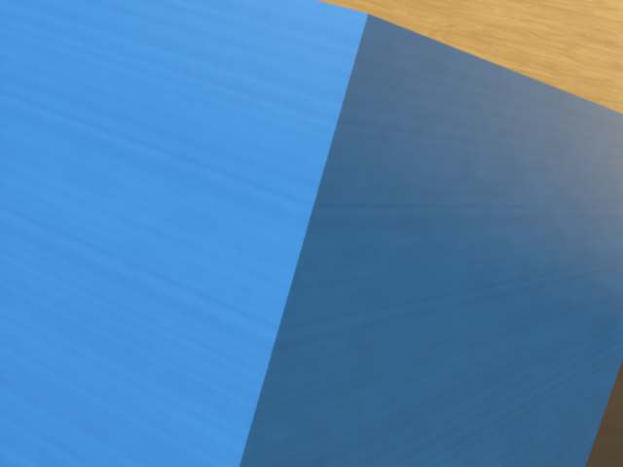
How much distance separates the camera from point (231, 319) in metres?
0.146

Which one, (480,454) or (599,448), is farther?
(599,448)

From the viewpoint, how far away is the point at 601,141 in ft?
0.868

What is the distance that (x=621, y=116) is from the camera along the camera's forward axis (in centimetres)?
27.5

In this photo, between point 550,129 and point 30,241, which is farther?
point 550,129

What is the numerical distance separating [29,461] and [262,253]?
0.057 m

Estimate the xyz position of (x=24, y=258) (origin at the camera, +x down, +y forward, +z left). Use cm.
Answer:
(0.4, 16.5, 4.7)

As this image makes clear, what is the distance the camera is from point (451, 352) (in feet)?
0.701

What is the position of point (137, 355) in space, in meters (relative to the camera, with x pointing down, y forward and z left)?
(0.019, 0.154, 0.026)

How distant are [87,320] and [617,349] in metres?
0.284

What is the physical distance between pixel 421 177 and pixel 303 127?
36mm

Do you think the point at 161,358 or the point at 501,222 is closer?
the point at 161,358

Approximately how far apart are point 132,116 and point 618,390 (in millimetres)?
824

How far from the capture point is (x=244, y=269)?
14.5 centimetres

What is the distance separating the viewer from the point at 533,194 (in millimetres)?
228

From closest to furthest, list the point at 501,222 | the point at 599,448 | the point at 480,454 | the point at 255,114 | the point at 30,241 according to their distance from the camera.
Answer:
the point at 255,114 → the point at 30,241 → the point at 501,222 → the point at 480,454 → the point at 599,448

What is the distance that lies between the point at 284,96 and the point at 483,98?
0.053 metres

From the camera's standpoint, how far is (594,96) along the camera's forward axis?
2.709m

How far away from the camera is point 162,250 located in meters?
0.152

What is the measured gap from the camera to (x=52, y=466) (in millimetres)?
163

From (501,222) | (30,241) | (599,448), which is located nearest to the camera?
(30,241)

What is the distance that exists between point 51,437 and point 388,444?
68 millimetres

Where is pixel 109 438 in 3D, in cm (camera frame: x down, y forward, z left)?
(3.2, 15.7, 3.1)
